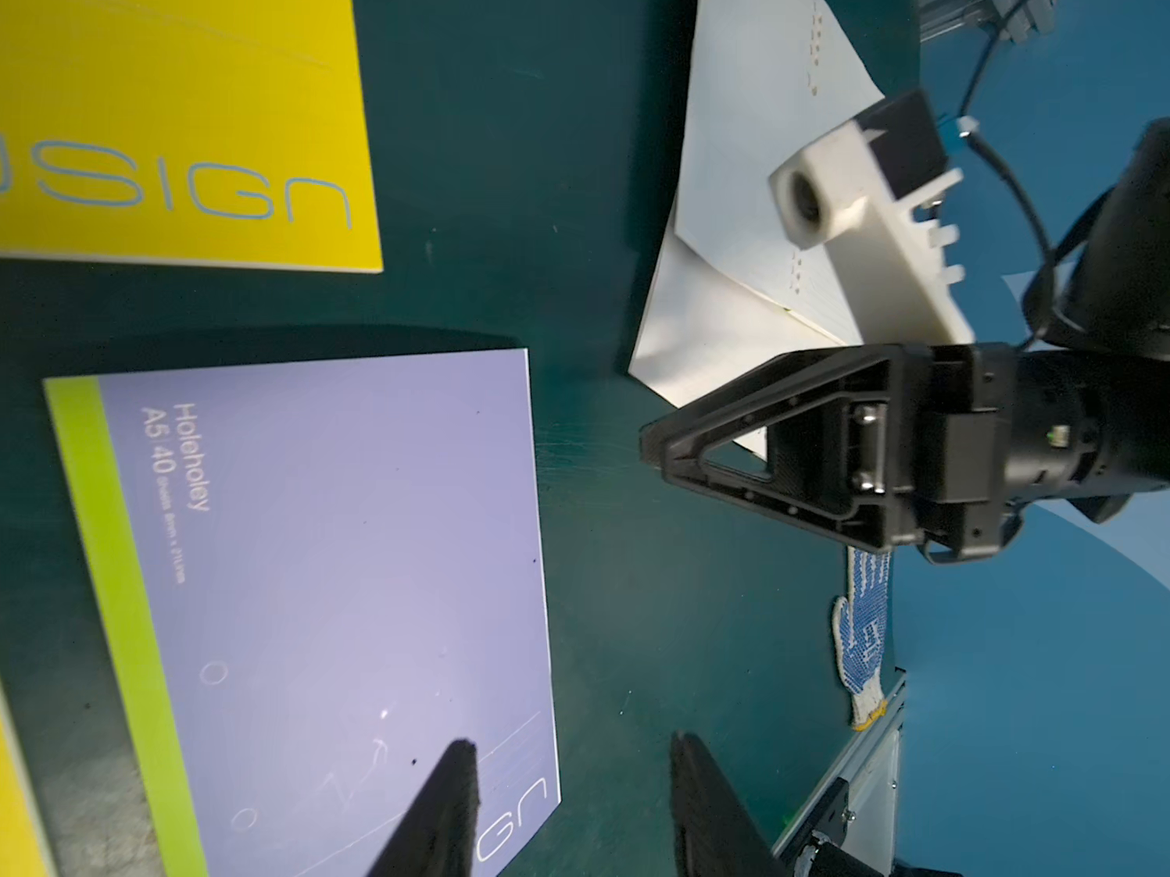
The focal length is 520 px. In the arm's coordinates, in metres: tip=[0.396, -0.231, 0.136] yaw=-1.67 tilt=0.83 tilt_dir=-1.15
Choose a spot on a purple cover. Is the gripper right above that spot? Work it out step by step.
Purple cover: at (338, 574)
Going straight down, the gripper lands at: (343, 573)
Offset right in the image: about -0.001 m
Offset up in the image: about 0.000 m
Image right, in the arm's axes = (cos(yaw), sin(yaw)) = (cos(-1.67), sin(-1.67)) = (-0.099, -0.995)
Image up, in the arm's axes = (-sin(yaw), cos(yaw)) = (0.995, -0.099)
Move = offset right * image right + offset up * image up = -0.001 * (-0.099, -0.995) + 0.000 * (0.995, -0.099) = (0.000, 0.001) m
Goal = tip + move = (0.396, -0.231) + (0.000, 0.001) = (0.396, -0.230) m
Distance to move = sqrt(0.000^2 + 0.001^2) = 0.001 m
Lined up (within 0.02 m)? 0.001 < 0.02, so yes
